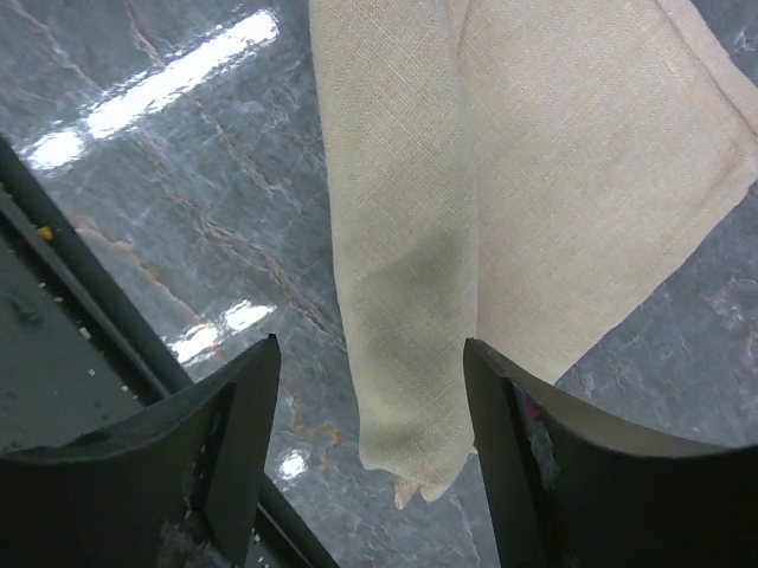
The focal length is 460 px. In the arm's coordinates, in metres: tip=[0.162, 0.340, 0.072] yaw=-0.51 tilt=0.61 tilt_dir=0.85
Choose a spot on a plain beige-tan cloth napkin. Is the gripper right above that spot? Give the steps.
Plain beige-tan cloth napkin: at (535, 154)
Spot straight below the gripper: (358, 312)
Error right in the image ≈ 0.080 m
Error up in the image ≈ 0.061 m
Image right, in the arm's axes = (cos(yaw), sin(yaw)) = (cos(-0.51), sin(-0.51)) = (0.873, -0.488)
Image up, in the arm's axes = (-sin(yaw), cos(yaw)) = (0.488, 0.873)
Move = error right · image right + error up · image up = 0.080 · (0.873, -0.488) + 0.061 · (0.488, 0.873) = (0.100, 0.014) m
Goal = tip + move = (0.162, 0.340) + (0.100, 0.014) = (0.262, 0.354) m
Distance to move = √(0.100² + 0.014²) = 0.101 m
Lined up (within 0.02 m)? 0.101 ≥ 0.02, so no
